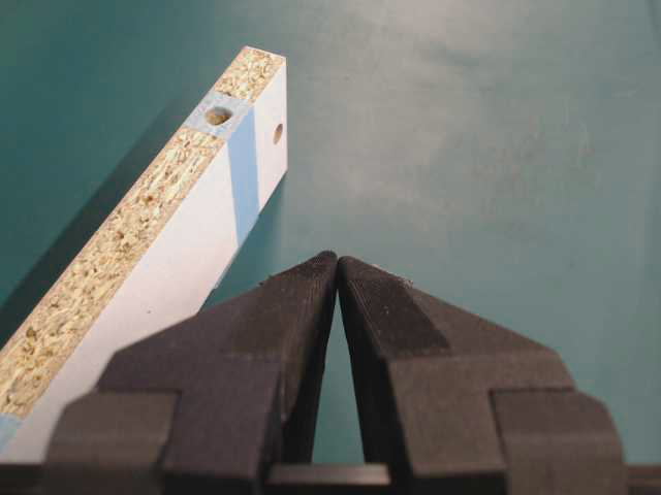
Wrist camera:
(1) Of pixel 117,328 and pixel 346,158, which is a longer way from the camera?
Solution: pixel 346,158
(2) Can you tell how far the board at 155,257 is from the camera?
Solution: approx. 7.0 inches
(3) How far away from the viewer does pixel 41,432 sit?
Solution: approx. 6.0 inches
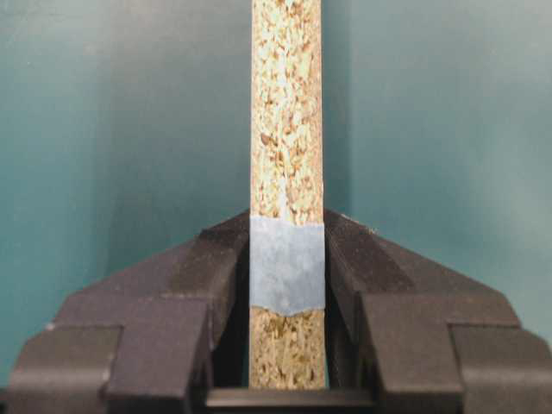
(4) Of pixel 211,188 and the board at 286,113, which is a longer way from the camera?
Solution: pixel 211,188
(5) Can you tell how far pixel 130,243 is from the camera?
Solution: approx. 6.5 inches
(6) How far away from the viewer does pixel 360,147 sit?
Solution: approx. 6.8 inches
